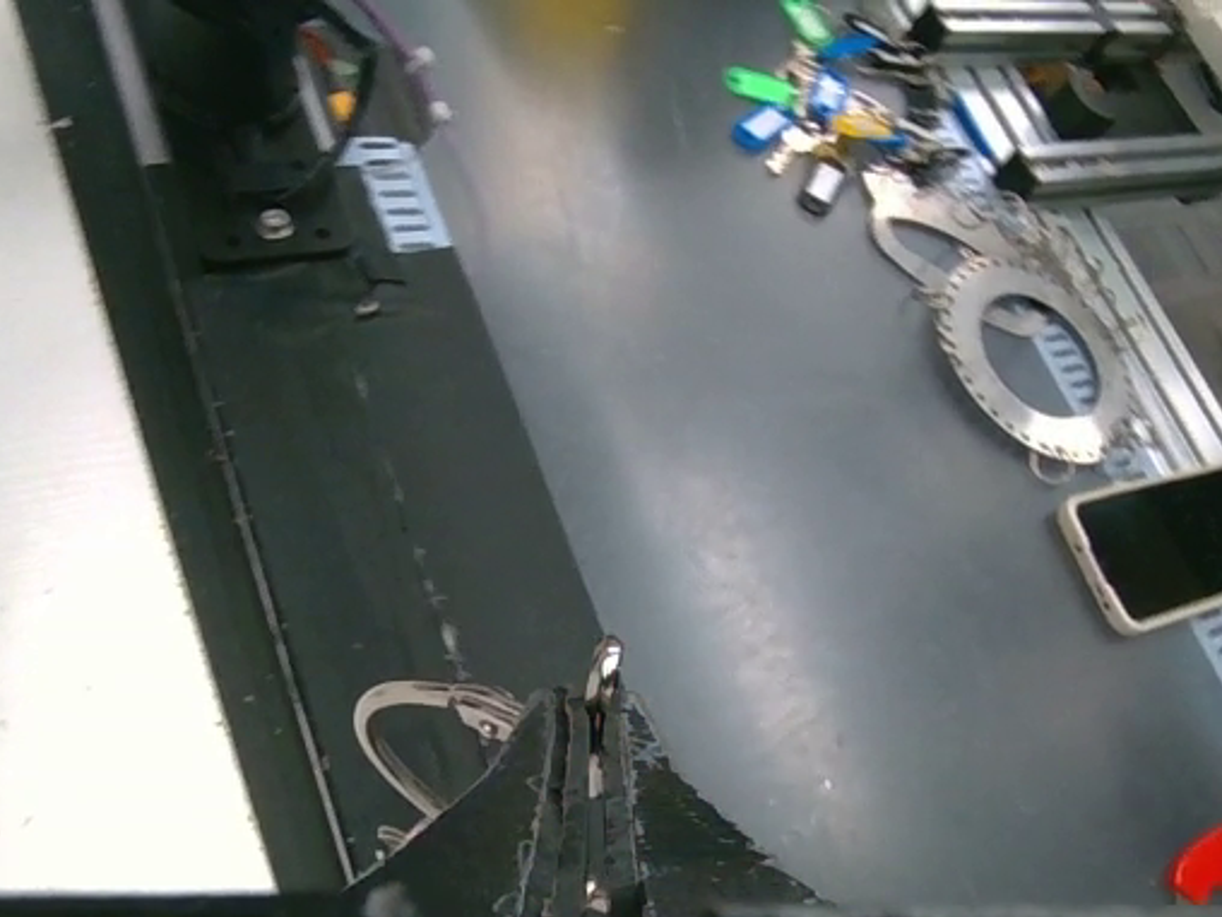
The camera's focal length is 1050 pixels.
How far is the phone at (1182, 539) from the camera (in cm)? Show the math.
Real size ~ 7.7 cm
Opposite edges: (1162, 480), (1206, 609)
Size in pixels = sqrt((1206 - 1162)**2 + (609 - 480)**2) = 136 px
Distance from the camera = focal length * real size / size in pixels = 1050 * 7.7 / 136 = 59.4 cm
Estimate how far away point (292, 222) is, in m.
0.47
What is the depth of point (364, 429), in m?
0.45
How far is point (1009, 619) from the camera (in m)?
0.52
